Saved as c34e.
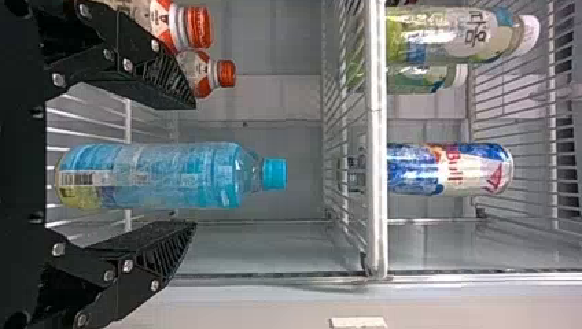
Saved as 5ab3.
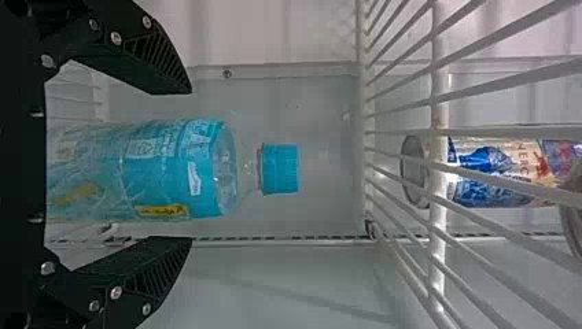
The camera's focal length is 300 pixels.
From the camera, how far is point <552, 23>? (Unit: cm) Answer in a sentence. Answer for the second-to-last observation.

From where the picture was taken, point <552, 23> is about 39.6 centimeters away.

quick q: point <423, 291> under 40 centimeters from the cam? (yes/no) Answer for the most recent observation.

yes

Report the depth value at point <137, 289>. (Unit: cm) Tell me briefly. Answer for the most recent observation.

The z-distance from the camera to point <137, 289> is 12.1 centimeters.

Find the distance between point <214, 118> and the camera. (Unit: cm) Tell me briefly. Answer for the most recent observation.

In camera coordinates, point <214, 118> has a depth of 33.3 centimeters.

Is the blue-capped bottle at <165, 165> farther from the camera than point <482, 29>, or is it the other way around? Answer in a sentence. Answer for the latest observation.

Seen from the camera, of the blue-capped bottle at <165, 165> and point <482, 29> the further one is point <482, 29>.

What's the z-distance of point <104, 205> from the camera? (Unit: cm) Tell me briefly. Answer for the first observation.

The camera's distance to point <104, 205> comes out to 27.6 centimeters.

